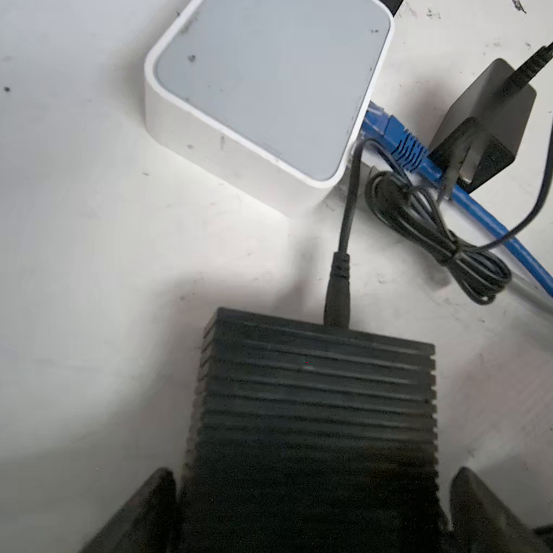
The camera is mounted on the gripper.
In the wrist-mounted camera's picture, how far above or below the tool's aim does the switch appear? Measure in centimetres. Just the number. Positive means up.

2.0

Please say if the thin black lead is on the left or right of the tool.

right

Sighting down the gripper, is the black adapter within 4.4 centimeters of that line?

no

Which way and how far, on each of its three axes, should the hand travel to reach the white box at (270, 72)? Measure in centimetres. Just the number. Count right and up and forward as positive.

[-1.2, 9.0, 8.0]

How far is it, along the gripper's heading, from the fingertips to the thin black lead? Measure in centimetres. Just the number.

4.0

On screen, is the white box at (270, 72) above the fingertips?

yes

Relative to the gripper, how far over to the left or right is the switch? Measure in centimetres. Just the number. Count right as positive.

0.2

